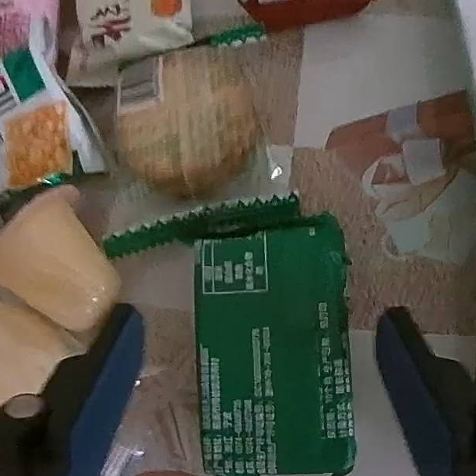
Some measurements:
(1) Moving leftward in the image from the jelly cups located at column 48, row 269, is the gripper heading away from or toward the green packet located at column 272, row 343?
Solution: away from
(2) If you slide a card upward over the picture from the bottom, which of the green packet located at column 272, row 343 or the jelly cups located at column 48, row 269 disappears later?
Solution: the jelly cups
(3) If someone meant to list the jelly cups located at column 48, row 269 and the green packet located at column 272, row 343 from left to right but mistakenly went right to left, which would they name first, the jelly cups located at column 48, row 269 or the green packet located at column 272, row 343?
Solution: the green packet
